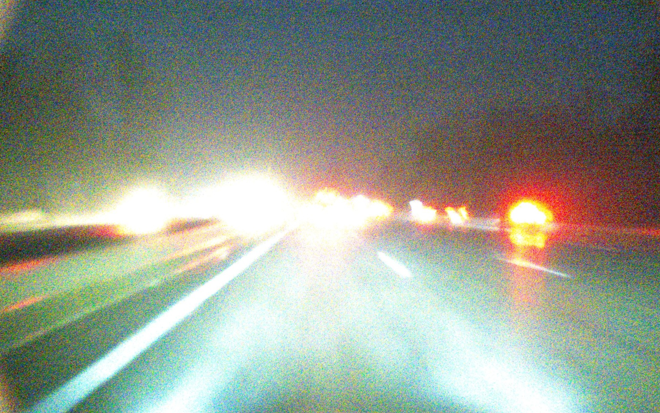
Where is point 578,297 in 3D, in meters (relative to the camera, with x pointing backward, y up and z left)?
(-9.96, -1.52, -4.36)

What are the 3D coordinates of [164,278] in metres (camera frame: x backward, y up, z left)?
(-11.10, -1.33, 3.22)

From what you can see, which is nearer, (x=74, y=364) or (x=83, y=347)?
(x=74, y=364)

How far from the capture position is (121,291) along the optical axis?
9.06 meters

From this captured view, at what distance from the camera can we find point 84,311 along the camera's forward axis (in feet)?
24.8

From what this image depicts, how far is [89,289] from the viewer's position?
8.05 metres

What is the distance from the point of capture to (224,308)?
863 centimetres

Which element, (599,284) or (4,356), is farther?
(599,284)

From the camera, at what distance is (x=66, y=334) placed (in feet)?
22.7

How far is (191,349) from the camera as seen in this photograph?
6096 millimetres

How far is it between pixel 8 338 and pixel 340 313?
163 inches

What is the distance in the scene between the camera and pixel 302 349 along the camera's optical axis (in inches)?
244

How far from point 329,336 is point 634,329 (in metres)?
4.04

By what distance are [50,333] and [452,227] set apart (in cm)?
5838

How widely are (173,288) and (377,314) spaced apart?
4.45 meters

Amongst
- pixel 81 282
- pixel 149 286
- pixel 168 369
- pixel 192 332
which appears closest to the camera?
pixel 168 369

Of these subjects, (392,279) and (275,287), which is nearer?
(275,287)

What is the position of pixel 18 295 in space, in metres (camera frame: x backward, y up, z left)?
(-6.23, -0.92, 3.37)

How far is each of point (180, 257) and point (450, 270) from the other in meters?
6.34

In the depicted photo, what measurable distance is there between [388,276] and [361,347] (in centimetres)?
681

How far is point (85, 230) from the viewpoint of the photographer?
12.5m

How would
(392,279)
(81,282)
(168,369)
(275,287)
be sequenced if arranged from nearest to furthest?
(168,369) → (81,282) → (275,287) → (392,279)

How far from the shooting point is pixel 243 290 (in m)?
10.3
